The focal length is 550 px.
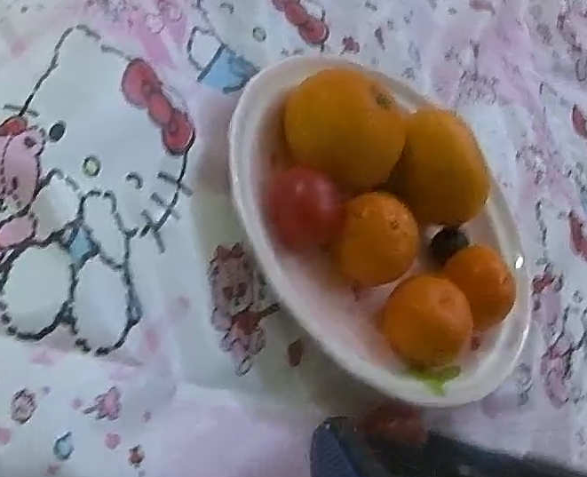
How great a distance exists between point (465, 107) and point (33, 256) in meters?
0.322

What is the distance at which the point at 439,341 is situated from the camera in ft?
0.798

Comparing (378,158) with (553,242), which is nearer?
(378,158)

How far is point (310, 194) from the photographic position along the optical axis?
0.244 meters

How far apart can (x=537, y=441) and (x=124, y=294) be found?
252 millimetres

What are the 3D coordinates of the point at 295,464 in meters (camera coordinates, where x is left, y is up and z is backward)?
(-0.004, -0.089, -0.208)

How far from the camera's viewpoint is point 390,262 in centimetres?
25.0

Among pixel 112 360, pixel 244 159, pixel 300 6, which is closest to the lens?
pixel 112 360

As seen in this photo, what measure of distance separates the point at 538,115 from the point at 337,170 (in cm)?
27.7

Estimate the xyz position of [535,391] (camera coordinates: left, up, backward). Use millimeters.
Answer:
(-152, -85, -299)

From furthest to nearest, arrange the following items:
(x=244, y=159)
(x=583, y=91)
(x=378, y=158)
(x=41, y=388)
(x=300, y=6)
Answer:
(x=583, y=91) → (x=300, y=6) → (x=378, y=158) → (x=244, y=159) → (x=41, y=388)

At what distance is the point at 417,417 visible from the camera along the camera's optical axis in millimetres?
250

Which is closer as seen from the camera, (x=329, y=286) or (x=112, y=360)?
(x=112, y=360)

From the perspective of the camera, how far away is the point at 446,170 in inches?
10.88

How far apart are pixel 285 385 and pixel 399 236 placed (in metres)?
0.085

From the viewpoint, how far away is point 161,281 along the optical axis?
0.666 feet

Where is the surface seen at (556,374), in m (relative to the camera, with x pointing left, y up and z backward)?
(-0.172, -0.079, -0.312)

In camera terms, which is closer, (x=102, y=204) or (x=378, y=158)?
(x=102, y=204)

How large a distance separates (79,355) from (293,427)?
0.094m

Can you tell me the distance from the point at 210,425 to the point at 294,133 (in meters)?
0.139

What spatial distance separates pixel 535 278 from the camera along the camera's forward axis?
332 mm

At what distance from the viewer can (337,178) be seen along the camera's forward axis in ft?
0.856

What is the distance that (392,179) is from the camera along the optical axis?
0.291 meters
